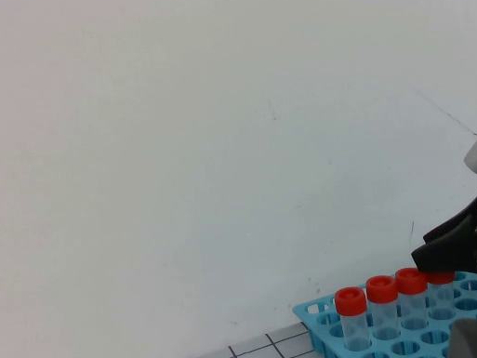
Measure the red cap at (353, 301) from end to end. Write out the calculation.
True size: about 2.7 cm
Edges: (335, 301), (365, 301)
Size in pixels = 365 - 335 = 30 px
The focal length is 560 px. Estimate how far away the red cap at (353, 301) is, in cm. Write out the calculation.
Distance from the camera = focal length * true size / size in pixels = 560 * 2.7 / 30 = 50.4 cm
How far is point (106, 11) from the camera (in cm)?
52.9
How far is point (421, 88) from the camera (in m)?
0.670
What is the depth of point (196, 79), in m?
0.573
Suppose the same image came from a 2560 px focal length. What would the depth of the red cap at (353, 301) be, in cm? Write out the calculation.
Distance from the camera = focal length * true size / size in pixels = 2560 * 2.7 / 30 = 230.4 cm
